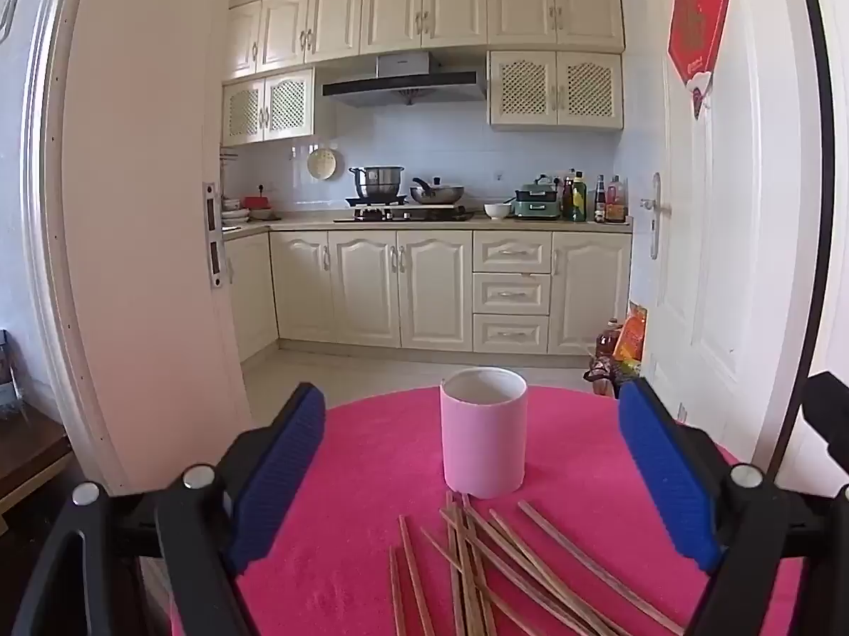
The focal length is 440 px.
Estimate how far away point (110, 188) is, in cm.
32.4
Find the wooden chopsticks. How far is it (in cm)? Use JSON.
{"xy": [517, 617], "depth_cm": 23.0}
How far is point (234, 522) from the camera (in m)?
0.064
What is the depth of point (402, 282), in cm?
234.3
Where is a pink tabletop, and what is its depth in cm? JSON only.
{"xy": [353, 600], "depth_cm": 24.7}
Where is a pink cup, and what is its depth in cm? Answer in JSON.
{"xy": [485, 432], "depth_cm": 36.1}
